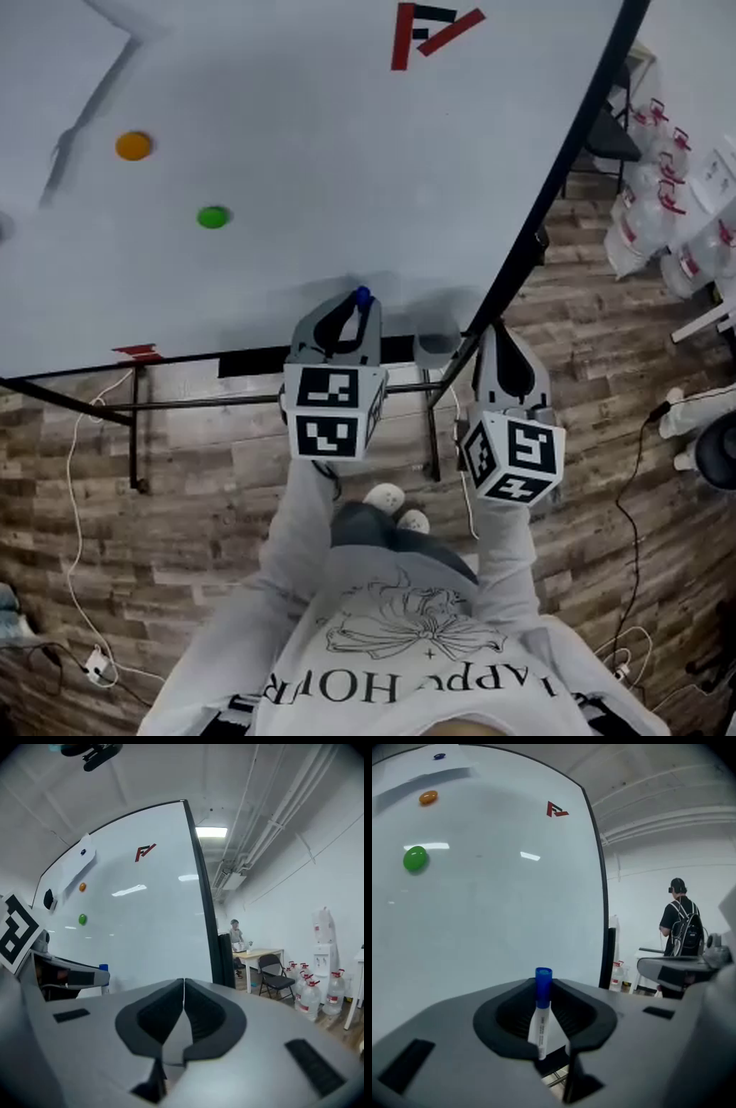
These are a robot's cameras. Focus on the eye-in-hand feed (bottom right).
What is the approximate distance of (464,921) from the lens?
3.70 inches

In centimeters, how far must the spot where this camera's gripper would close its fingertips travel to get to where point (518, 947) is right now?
5.4

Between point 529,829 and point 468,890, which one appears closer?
point 468,890

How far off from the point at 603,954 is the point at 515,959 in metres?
0.217

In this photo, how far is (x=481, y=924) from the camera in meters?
0.105

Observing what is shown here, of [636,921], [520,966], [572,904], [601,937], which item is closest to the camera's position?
[520,966]

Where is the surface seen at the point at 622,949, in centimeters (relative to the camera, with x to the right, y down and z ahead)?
(141.2, 48.1, 201.2)

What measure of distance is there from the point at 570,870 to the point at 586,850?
0.091 m

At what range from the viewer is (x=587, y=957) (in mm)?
217

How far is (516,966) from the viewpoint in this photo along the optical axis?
0.428 ft

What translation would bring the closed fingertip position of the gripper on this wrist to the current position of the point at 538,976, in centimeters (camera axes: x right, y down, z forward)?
(-1.0, -0.7, -1.5)

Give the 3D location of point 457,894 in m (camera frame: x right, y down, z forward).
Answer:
(-0.104, -0.035, 0.088)

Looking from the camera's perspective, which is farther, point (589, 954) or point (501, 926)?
point (589, 954)

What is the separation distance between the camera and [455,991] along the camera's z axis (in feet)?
0.274

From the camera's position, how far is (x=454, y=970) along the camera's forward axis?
0.281 ft

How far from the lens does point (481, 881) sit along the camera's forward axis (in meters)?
0.103

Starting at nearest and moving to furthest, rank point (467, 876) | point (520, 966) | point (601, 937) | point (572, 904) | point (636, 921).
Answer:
1. point (467, 876)
2. point (520, 966)
3. point (572, 904)
4. point (601, 937)
5. point (636, 921)

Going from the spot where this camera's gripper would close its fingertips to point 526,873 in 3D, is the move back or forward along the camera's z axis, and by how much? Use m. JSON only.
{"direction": "forward", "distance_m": 0.026}

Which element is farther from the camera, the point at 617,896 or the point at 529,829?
the point at 617,896

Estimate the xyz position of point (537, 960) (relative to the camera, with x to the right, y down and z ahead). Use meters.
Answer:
(-0.024, 0.050, 0.149)

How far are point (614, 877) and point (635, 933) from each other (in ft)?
4.133

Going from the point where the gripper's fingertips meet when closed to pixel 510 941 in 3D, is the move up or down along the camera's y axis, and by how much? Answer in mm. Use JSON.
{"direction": "up", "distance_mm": 35}

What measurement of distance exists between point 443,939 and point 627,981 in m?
2.644

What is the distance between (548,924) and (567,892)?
6.6 cm

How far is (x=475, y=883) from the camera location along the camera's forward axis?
9.9 centimetres

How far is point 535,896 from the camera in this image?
0.475 feet
